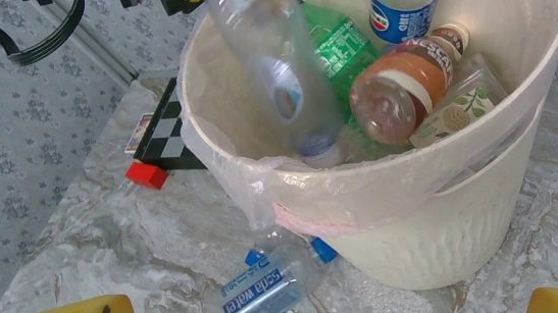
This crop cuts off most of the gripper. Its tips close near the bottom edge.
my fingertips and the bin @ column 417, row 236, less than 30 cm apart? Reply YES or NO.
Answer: YES.
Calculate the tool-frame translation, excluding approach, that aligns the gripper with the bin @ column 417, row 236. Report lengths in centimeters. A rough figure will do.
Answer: right 6 and down 10
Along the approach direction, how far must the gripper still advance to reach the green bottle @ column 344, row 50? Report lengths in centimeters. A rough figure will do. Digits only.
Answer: 29
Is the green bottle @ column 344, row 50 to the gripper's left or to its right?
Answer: right
